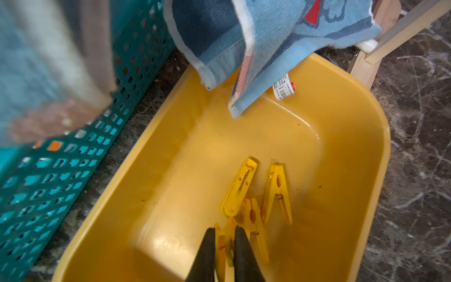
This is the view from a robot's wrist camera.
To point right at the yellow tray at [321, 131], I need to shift one hundred seven millimetres to the right and twenty-three millimetres up.
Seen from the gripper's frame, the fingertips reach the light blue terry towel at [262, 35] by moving twenty millimetres to the right, ninety-nine millimetres up and thirty-nine millimetres forward.
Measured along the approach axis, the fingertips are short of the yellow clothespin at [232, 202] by forty-nine millimetres.
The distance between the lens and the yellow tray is one hundred seventy-three millimetres.
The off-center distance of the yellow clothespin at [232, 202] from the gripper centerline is eight millimetres to the right.
